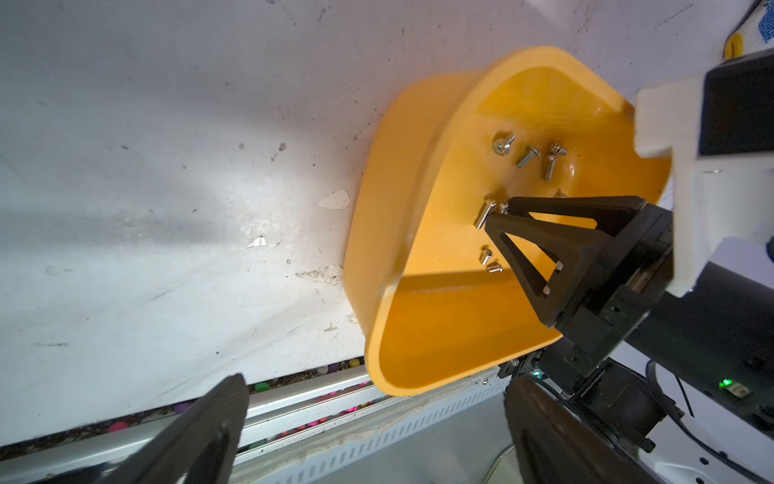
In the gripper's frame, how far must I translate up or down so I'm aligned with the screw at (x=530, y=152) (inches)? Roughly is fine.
up 2

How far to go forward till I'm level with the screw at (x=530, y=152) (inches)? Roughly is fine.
6

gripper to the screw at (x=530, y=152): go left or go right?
right

